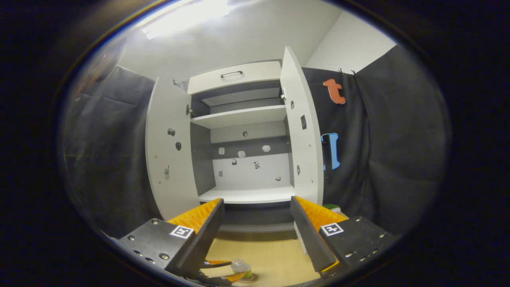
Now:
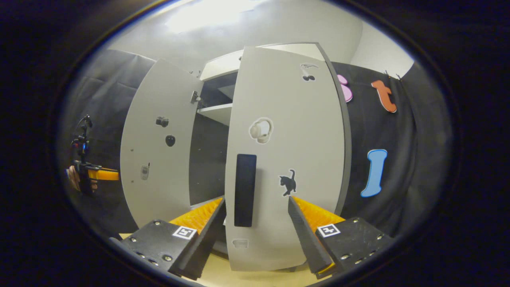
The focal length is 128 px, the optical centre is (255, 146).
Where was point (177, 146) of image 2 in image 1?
[183, 149]
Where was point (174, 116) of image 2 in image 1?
[177, 126]
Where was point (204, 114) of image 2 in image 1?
[195, 122]
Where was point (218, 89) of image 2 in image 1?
[201, 100]
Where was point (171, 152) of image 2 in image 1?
[180, 155]
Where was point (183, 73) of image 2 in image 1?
[178, 90]
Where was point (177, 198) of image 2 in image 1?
[190, 190]
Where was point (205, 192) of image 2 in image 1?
[203, 184]
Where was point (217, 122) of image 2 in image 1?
[202, 126]
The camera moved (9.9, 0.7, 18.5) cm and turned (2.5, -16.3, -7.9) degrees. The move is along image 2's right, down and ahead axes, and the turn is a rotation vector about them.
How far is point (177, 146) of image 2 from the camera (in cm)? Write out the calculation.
Same point in image 1: (183, 149)
Lens distortion: too large to triangulate
Depth ≈ 37.4 cm
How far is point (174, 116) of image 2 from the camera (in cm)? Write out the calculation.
Same point in image 1: (177, 126)
Lens distortion: too large to triangulate
Depth ≈ 34.7 cm
